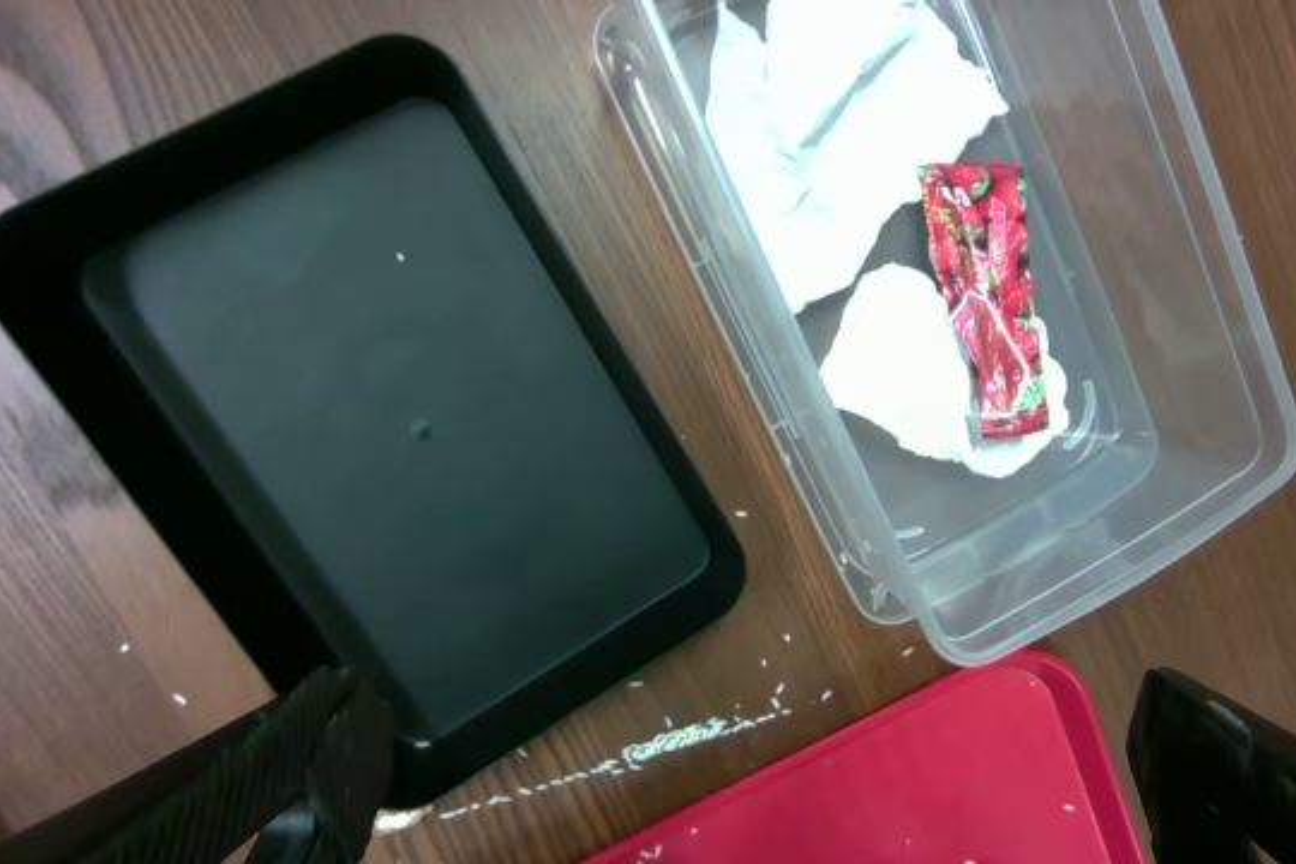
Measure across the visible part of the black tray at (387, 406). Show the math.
Actual size: about 28.5 cm
Edges: (187, 128), (544, 728)
Apparent size = sqrt((544 - 187)^2 + (728 - 128)^2) = 698 px
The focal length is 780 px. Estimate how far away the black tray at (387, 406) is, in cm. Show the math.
Distance from the camera = focal length * actual size / apparent size = 780 * 28.5 / 698 = 31.8 cm
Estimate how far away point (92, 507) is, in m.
0.32
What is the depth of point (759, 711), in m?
0.39
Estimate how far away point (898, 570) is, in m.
0.29
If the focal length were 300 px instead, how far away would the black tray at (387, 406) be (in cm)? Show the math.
Distance from the camera = focal length * actual size / apparent size = 300 * 28.5 / 698 = 12.2 cm
